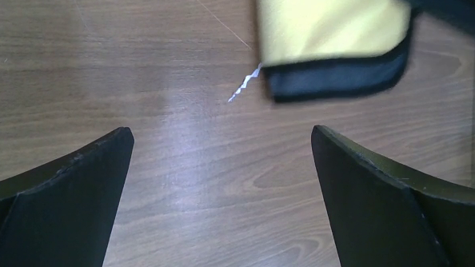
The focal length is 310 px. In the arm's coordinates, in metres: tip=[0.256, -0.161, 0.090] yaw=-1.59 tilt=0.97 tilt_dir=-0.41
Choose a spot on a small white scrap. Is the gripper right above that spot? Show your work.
Small white scrap: pixel (254, 74)
Spot straight below the gripper: (164, 116)
Error right in the image ≈ 0.076 m
Error up in the image ≈ 0.030 m
Image right, in the arm's axes = (cos(yaw), sin(yaw)) = (cos(-1.59), sin(-1.59)) = (-0.019, -1.000)
Image up, in the arm's axes = (-sin(yaw), cos(yaw)) = (1.000, -0.019)
Move = error right × image right + error up × image up = 0.076 × (-0.019, -1.000) + 0.030 × (1.000, -0.019) = (0.029, -0.077) m
Target = tip + move = (0.256, -0.161) + (0.029, -0.077) = (0.285, -0.238) m
Distance to move = √(0.029² + (-0.077)²) = 0.082 m
Lined up (within 0.02 m)? 0.082 ≥ 0.02, so no
